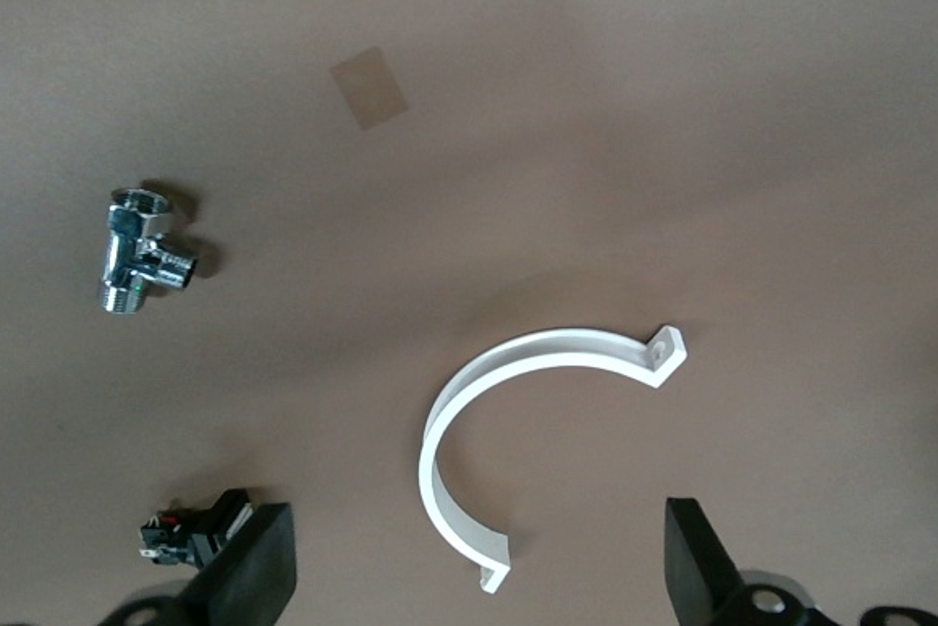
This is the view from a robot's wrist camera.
(1) Horizontal alignment with the curved white plastic clip requires moving which way, left or right?
Solution: I'm going with right.
(2) In the wrist camera's image, what's the vertical gap between the curved white plastic clip and the gripper's pointing direction?
Solution: Estimate: 1.1 centimetres up.
(3) Quick one: depth of the curved white plastic clip?
Solution: Close to 32.2 centimetres.
